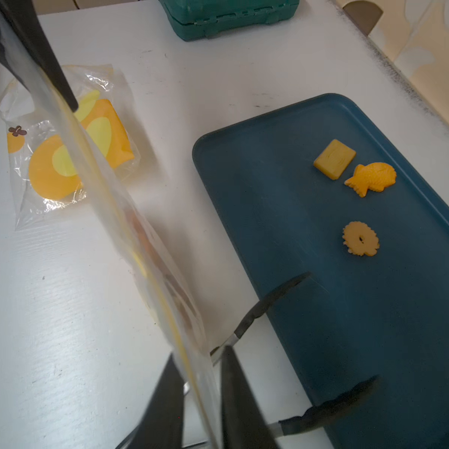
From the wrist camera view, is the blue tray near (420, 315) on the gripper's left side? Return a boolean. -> false
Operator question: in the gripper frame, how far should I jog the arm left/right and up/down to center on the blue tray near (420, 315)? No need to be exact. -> Move 9 inches right and 5 inches down.
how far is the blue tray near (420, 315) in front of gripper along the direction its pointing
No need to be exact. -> 5 inches or so.
